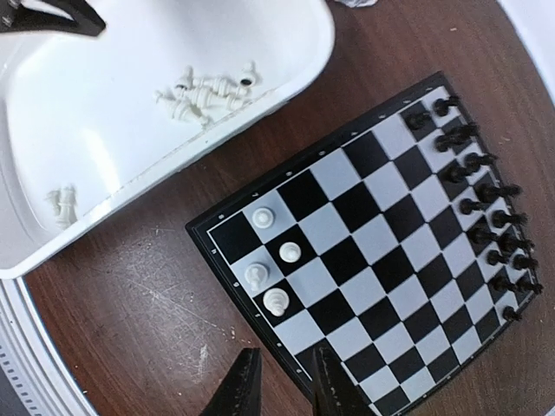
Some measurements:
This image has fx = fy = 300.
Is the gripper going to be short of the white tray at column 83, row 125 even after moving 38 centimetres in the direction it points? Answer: No
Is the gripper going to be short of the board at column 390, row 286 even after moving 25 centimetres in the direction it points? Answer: No
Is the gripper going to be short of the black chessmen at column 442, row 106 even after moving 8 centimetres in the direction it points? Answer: Yes
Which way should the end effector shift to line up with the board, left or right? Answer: Right
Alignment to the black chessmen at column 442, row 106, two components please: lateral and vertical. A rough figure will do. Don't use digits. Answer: Fifteen centimetres right, eight centimetres up
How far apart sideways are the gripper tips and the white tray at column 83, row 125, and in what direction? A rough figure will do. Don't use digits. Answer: Twenty centimetres left
